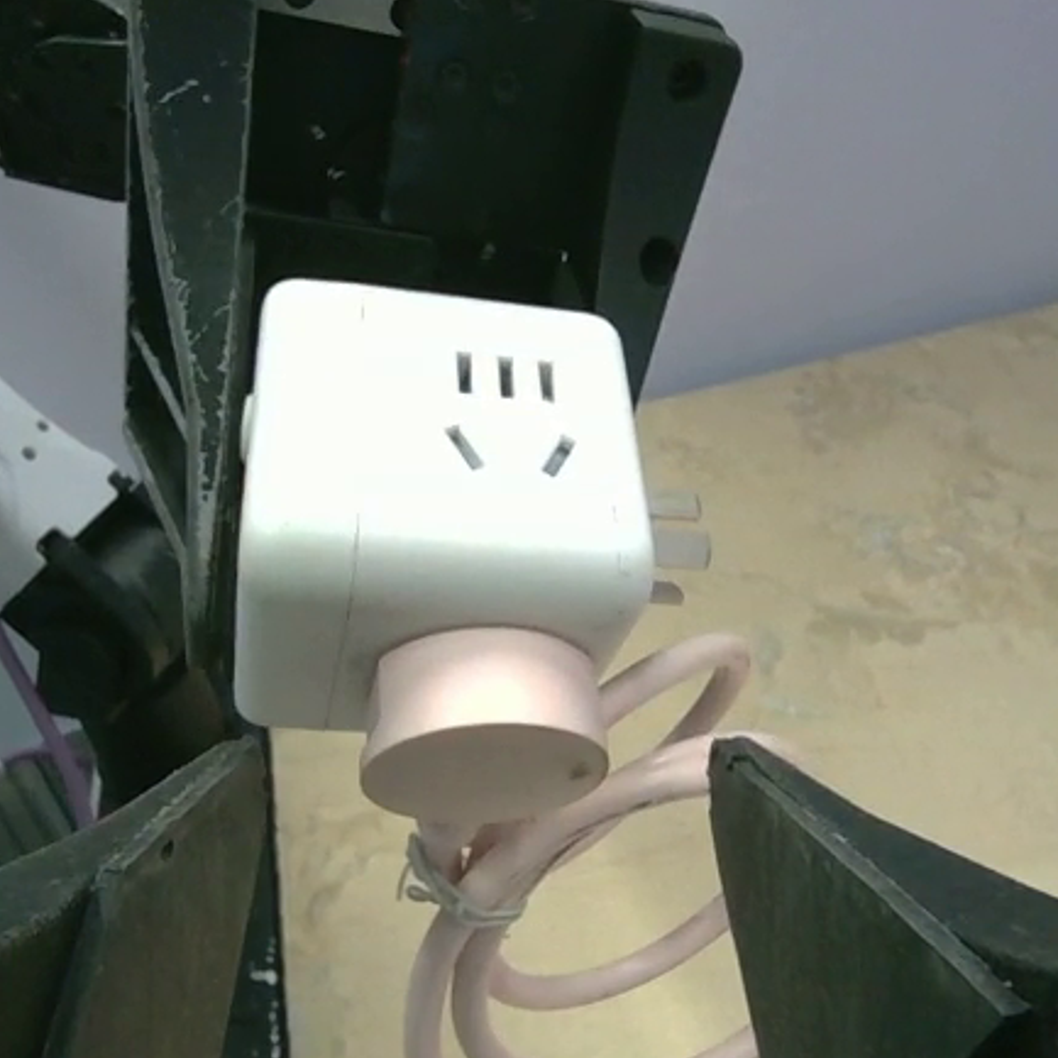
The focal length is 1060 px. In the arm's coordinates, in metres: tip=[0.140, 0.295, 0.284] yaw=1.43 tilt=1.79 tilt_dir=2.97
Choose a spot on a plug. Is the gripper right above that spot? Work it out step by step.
Plug: at (441, 533)
Going straight down, the gripper lands at: (487, 734)
Error right in the picture ≈ -0.002 m
Error up in the picture ≈ 0.010 m
Picture right, in the arm's axes = (cos(yaw), sin(yaw)) = (cos(1.43), sin(1.43)) = (0.140, 0.990)
Picture up, in the arm's axes = (-sin(yaw), cos(yaw)) = (-0.990, 0.140)
Move = error right × picture right + error up × picture up = -0.002 × (0.140, 0.990) + 0.010 × (-0.990, 0.140) = (-0.010, -0.001) m
Target = tip + move = (0.140, 0.295) + (-0.010, -0.001) = (0.130, 0.294) m
Length of the move = √((-0.010)² + (-0.001)²) = 0.010 m
Lined up (within 0.02 m)? 0.010 < 0.02, so yes
